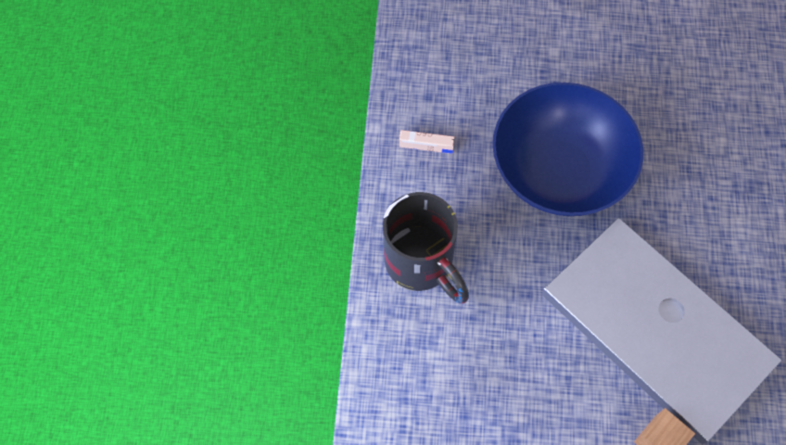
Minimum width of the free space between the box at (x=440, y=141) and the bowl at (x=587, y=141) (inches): 2
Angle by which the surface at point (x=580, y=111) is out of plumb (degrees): 37
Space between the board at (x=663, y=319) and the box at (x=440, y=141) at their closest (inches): 7
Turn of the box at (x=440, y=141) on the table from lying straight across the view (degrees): 8
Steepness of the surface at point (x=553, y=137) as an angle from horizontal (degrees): 8
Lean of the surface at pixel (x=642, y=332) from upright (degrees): 90
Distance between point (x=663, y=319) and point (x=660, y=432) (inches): 5
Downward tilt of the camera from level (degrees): 66
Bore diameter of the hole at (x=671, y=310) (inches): 1
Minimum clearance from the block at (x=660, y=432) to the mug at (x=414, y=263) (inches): 8
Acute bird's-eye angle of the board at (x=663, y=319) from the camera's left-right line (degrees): 47
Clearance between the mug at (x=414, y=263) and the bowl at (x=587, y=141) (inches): 3
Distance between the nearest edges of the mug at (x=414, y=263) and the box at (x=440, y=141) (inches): 4
